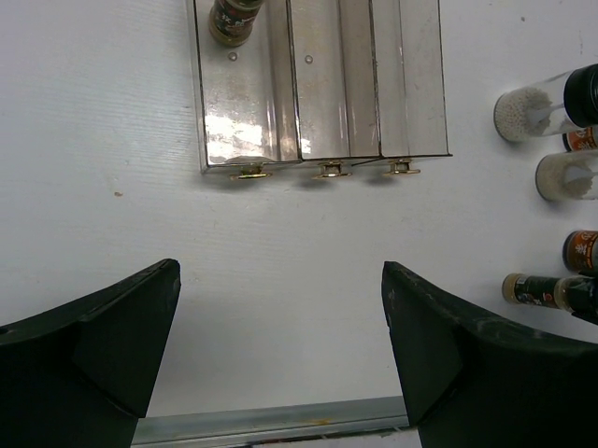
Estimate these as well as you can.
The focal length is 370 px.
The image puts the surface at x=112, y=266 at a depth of 32.7 centimetres.
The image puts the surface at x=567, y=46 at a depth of 49.4 centimetres.
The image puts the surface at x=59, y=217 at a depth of 31.2 centimetres.
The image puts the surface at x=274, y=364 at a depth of 37.9 centimetres.
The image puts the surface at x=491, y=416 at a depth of 6.7 centimetres.
